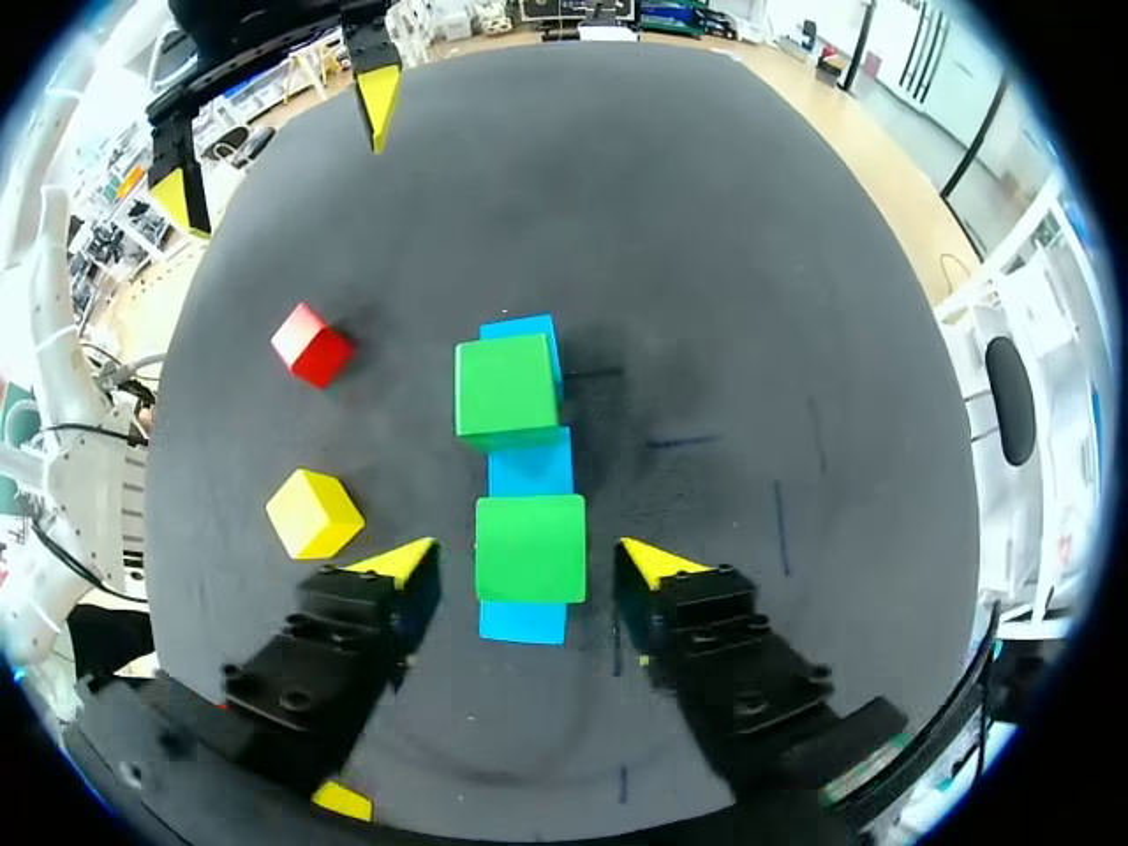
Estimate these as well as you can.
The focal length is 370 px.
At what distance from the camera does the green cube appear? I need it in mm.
95 mm from the camera.

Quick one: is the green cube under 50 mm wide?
yes

